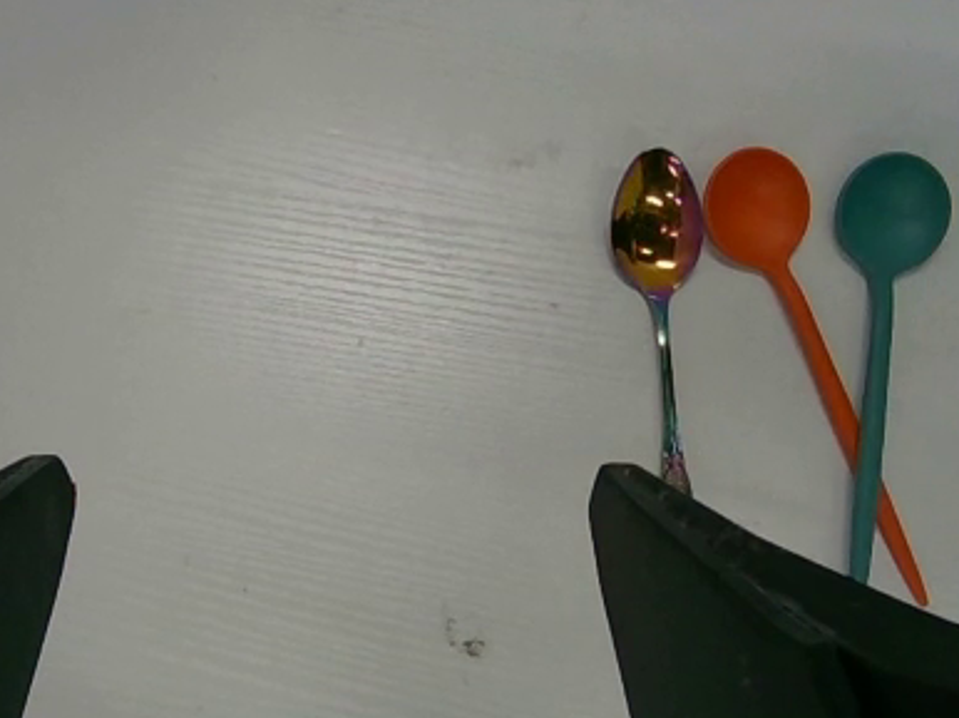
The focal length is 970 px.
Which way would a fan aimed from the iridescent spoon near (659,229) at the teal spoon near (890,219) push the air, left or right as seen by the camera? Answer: right
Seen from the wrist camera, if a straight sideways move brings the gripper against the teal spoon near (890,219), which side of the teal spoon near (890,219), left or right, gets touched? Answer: left
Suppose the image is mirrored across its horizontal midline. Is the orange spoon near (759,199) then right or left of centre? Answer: right
